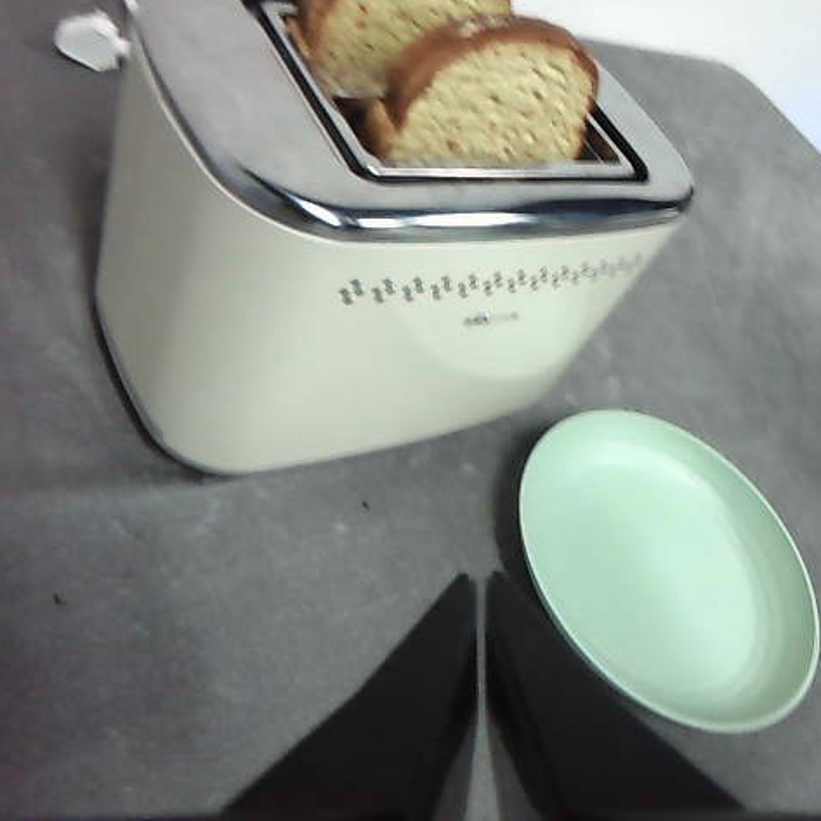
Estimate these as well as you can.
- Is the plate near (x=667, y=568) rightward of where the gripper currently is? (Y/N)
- Y
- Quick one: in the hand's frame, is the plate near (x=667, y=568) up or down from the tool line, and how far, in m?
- 0.191m down
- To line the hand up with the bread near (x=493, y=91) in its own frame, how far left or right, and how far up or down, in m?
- 0.004m to the right, 0.078m up
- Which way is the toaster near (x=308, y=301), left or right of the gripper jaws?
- left
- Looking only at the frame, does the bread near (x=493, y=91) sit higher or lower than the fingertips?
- higher
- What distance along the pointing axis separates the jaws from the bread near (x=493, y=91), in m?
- approx. 0.238m
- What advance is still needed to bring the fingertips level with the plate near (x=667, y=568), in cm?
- approx. 31.2cm
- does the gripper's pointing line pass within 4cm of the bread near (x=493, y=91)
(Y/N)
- N
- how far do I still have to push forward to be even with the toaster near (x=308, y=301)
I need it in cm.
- approx. 18.0cm
